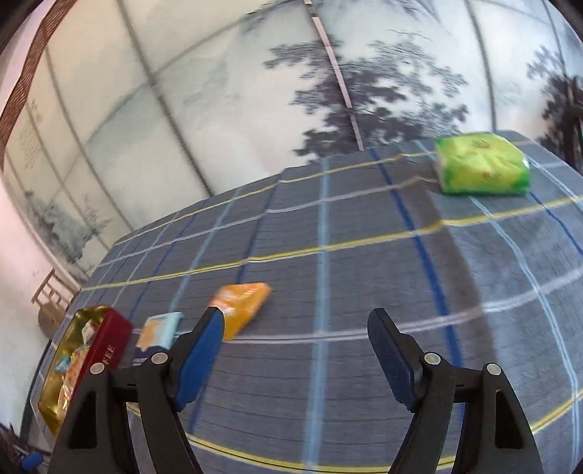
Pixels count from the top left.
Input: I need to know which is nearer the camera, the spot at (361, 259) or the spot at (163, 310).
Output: The spot at (361, 259)
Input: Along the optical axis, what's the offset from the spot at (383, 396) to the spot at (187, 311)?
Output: 14.3 cm
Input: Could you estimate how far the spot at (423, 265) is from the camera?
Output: 19.5 cm
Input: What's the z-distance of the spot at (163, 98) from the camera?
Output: 55.2 cm
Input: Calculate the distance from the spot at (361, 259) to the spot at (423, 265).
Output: 6.4 cm
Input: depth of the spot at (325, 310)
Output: 20.1 cm
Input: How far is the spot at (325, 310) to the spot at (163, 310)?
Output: 23.1 cm
